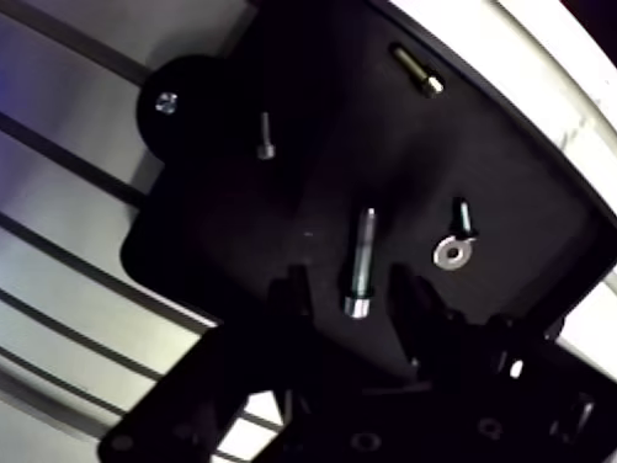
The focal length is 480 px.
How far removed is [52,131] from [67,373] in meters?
0.155

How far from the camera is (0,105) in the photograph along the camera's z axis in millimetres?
168

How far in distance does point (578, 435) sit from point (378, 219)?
0.124 metres

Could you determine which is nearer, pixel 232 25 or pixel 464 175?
pixel 232 25

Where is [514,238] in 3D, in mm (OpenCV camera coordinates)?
(97, 3, 209)

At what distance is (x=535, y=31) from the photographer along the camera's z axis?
16.4 centimetres

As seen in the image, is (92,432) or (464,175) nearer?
(464,175)

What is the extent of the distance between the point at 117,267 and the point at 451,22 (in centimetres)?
18.3

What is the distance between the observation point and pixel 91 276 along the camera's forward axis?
21.6 cm

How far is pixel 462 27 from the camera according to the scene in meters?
0.164

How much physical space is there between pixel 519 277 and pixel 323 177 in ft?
0.373

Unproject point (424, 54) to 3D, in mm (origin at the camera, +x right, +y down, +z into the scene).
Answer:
(44, -66, 165)

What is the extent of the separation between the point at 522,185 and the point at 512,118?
3.2 centimetres

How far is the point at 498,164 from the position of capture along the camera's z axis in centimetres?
19.0

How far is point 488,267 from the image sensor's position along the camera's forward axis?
0.710ft

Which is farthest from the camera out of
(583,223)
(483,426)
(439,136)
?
(583,223)

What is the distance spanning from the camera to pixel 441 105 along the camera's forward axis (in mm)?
176

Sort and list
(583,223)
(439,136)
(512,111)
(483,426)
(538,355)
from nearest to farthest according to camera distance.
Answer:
(483,426), (538,355), (512,111), (439,136), (583,223)

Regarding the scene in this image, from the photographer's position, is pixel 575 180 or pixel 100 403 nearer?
pixel 575 180

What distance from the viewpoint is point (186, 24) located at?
160 millimetres

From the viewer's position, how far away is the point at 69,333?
23.7cm

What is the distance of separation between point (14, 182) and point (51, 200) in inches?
0.83

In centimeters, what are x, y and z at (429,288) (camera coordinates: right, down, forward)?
(4.1, 1.9, 15.8)
